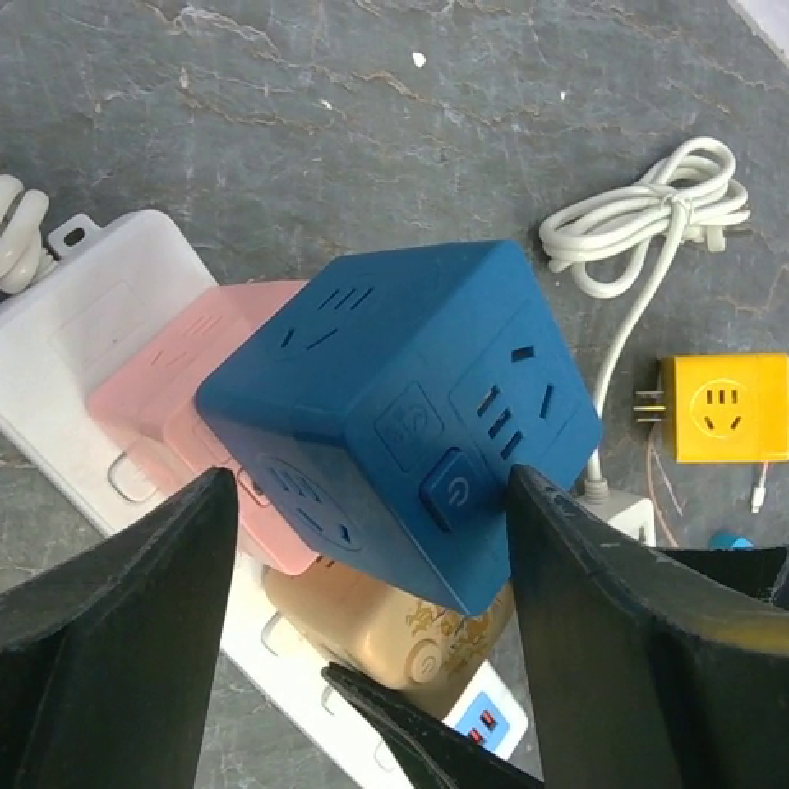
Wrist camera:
<question>Which should be considered farther from the gripper's fingertips, the power strip at (48,346) or the blue cube plug at (401,387)?</question>
<answer>power strip</answer>
<question>Would 1.6 cm of travel straight ahead put the fingertips further forward than the pink cube at (145,398)? True or false?</question>
<answer>false</answer>
<question>In this image, should the gripper shift left or right to widen the gap between itself and the pink cube at (145,398)?</question>
<answer>right</answer>
